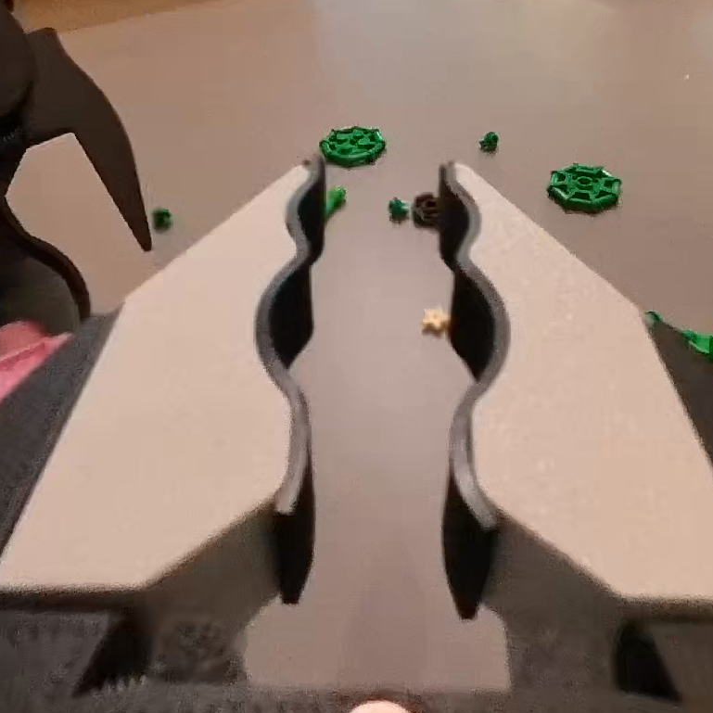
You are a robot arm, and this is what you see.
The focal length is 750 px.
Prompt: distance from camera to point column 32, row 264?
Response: 29.4 cm

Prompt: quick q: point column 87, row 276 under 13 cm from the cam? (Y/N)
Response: N

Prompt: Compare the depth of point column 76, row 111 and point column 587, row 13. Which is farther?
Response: Point column 587, row 13

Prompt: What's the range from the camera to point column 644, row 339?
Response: 9.0 cm

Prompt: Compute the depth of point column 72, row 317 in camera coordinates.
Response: 27.5 cm

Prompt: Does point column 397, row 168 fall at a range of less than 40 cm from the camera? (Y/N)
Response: Y

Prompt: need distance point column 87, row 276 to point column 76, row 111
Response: 4.8 cm

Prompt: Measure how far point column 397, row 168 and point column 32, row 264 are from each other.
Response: 15.3 cm

